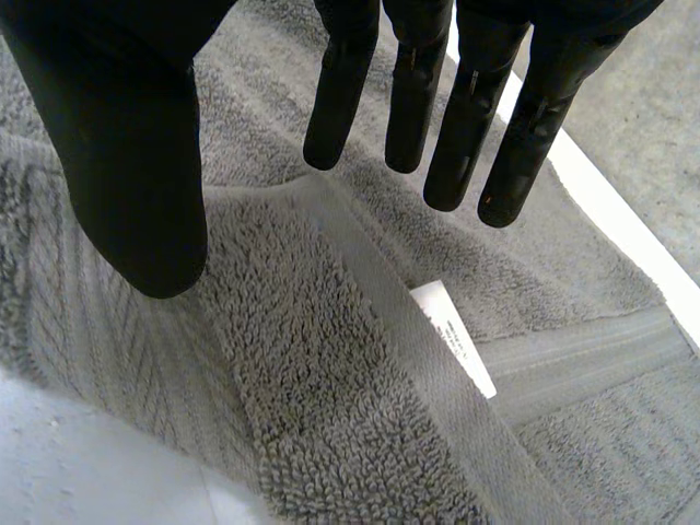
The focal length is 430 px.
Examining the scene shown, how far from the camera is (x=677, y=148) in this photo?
46.2 centimetres

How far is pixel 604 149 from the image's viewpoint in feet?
1.685

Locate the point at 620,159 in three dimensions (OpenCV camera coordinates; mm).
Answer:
(323, -117, 502)

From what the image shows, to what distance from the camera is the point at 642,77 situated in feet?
1.575

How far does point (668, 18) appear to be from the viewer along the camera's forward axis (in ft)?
1.504

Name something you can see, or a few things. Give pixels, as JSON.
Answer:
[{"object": "white label", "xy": [454, 337]}]

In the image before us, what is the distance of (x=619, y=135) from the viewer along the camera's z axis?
0.501 metres

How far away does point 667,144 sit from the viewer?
1.536 ft

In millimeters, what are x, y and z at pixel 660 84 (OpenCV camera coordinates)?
(345, -191, 469)

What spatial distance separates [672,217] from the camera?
47.0 centimetres

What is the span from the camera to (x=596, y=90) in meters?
0.515

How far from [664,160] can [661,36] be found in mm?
133
